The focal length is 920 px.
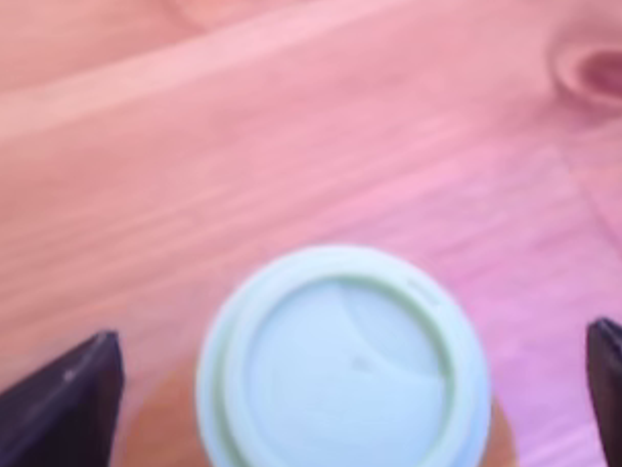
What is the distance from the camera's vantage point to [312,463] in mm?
114

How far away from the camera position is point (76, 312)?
16.0cm

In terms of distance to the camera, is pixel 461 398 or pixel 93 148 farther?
pixel 93 148

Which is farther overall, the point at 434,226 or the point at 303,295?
the point at 434,226

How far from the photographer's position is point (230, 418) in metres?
0.114

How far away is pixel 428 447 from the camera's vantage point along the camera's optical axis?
115 mm

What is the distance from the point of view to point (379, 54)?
0.182 metres

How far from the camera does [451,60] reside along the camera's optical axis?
0.183 meters

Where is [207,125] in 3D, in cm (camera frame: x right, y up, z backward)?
(-2.0, 2.0, -17.4)

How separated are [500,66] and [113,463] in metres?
0.104

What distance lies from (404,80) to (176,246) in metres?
0.056

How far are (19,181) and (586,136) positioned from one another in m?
0.108

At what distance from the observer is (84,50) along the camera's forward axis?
0.582 ft

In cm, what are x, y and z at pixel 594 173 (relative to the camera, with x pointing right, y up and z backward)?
(5.4, 1.2, -17.7)

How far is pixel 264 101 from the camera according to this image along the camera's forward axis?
17.7 centimetres

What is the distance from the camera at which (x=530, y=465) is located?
15.7 cm

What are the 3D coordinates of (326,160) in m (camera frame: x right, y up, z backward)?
(0.003, 0.014, -0.173)

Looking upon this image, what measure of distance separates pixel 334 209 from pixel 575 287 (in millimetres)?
46

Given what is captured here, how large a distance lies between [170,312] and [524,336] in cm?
6.2

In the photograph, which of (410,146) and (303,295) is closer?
(303,295)
